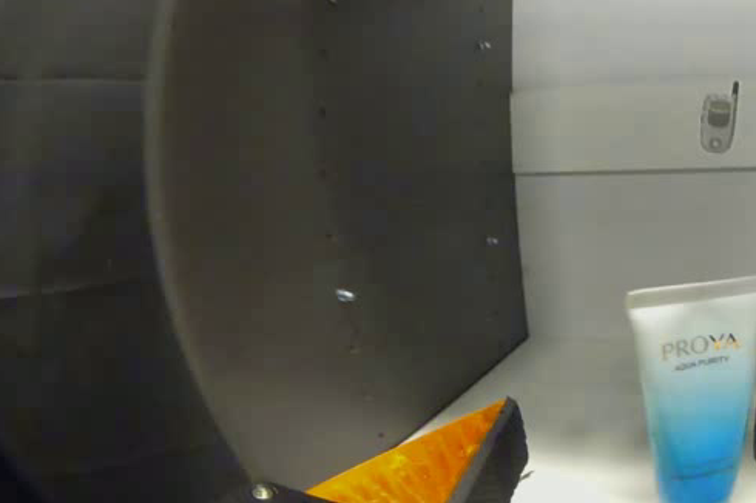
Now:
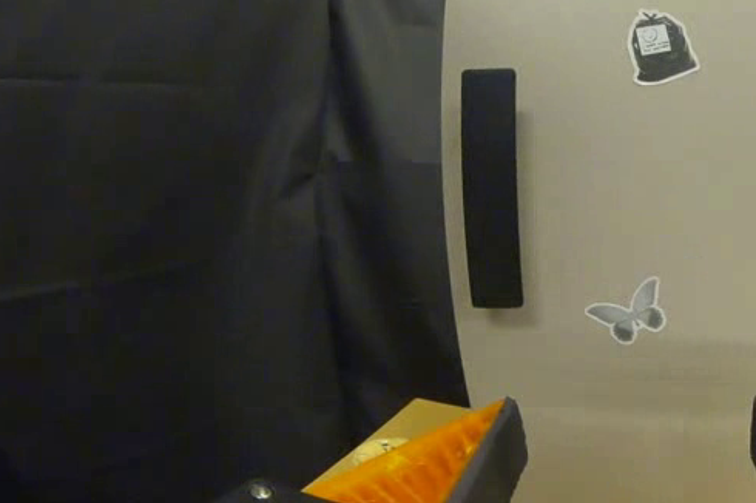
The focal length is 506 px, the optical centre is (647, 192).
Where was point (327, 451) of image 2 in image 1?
hidden
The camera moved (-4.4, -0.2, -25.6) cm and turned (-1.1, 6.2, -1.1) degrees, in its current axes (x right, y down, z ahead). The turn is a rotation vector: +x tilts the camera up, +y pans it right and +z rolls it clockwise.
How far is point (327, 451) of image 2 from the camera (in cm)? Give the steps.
In image 1: hidden, so can't triangulate
Depth ≈ 75.9 cm
